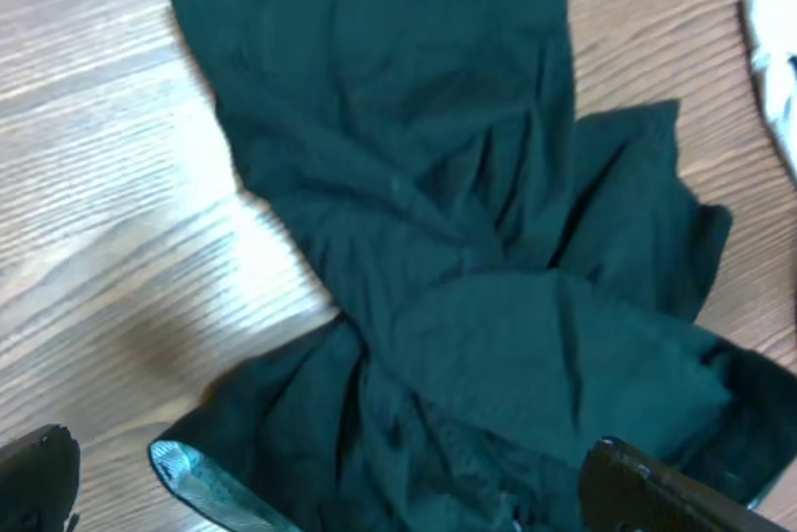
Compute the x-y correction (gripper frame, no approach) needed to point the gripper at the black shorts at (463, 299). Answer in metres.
0.08 metres to the right, 0.10 metres down.

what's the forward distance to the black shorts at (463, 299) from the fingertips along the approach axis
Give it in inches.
About 9 inches.

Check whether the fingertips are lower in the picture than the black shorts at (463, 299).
Yes.

